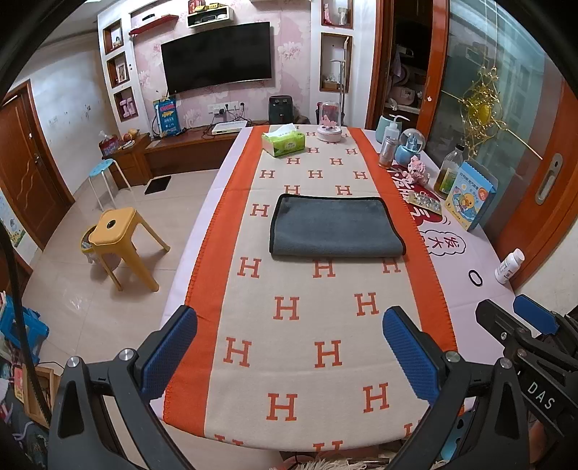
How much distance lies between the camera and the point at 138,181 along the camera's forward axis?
6.594ft

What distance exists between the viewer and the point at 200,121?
203.8 centimetres

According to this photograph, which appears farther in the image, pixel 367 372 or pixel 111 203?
pixel 111 203

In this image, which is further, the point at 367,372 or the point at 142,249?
the point at 142,249

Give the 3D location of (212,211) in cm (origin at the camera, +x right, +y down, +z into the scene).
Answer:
(-19.8, -8.8, 56.3)

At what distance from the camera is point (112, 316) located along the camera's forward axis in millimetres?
1089

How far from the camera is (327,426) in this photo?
251mm

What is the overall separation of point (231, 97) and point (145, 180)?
128.1cm

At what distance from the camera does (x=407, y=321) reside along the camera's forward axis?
9.1 centimetres

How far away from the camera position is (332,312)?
0.383m

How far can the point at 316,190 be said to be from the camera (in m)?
0.615

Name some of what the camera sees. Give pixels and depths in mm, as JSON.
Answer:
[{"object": "tissue pack", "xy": [284, 143], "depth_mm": 725}, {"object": "towel", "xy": [335, 225], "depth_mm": 505}]

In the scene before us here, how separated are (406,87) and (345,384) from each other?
6.801 ft

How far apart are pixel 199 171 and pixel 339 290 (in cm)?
215.4

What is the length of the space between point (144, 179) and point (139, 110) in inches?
33.06

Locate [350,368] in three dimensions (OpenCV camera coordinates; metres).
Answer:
(0.103, 0.203, 0.313)

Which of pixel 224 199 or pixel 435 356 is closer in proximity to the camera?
pixel 435 356

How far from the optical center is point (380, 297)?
1.304 ft
